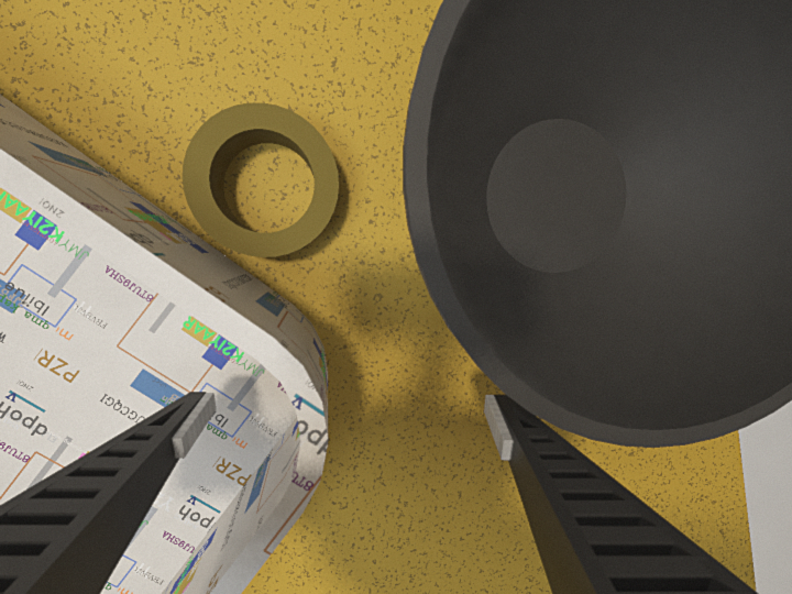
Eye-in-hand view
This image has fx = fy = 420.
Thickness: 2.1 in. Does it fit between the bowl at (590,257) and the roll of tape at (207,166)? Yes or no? no
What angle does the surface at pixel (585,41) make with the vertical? approx. 38 degrees
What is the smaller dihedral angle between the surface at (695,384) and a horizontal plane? approx. 74 degrees
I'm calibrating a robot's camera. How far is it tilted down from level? approx. 79 degrees
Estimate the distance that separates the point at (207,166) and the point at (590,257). approx. 5.7 in
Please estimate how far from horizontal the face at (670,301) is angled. approx. 52 degrees
